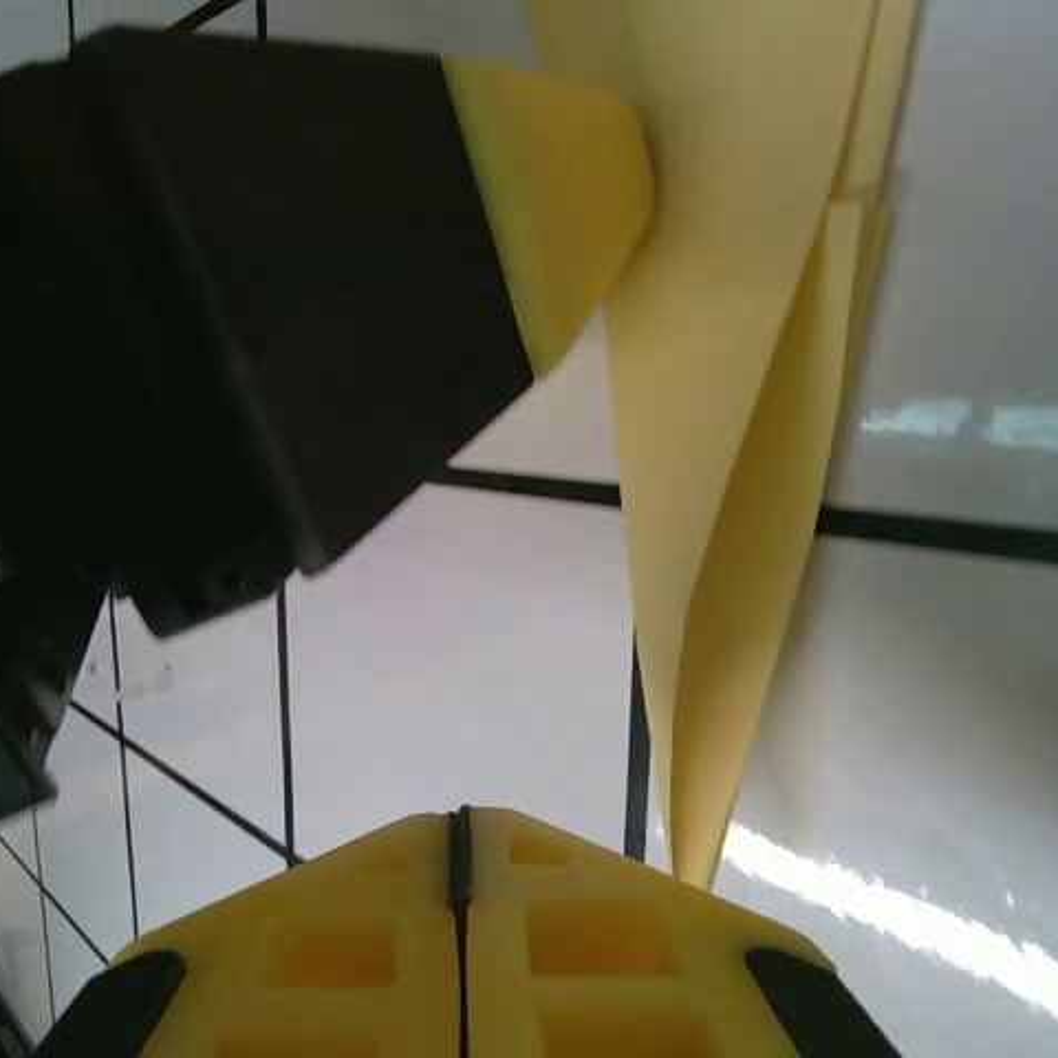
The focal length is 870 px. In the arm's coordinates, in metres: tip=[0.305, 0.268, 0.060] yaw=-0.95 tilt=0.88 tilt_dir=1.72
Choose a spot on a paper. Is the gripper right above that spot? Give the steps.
Paper: at (768, 100)
Spot straight below the gripper: (702, 748)
Error right in the picture ≈ 0.009 m
Error up in the picture ≈ 0.085 m
Picture right, in the arm's axes = (cos(yaw), sin(yaw)) = (cos(-0.95), sin(-0.95)) = (0.582, -0.813)
Picture up, in the arm's axes = (-sin(yaw), cos(yaw)) = (0.813, 0.582)
Move = error right · picture right + error up · picture up = 0.009 · (0.582, -0.813) + 0.085 · (0.813, 0.582) = (0.074, 0.042) m
Goal = tip + move = (0.305, 0.268) + (0.074, 0.042) = (0.379, 0.310) m
Distance to move = √(0.074² + 0.042²) = 0.085 m
Lined up (within 0.02 m)? 0.085 ≥ 0.02, so no
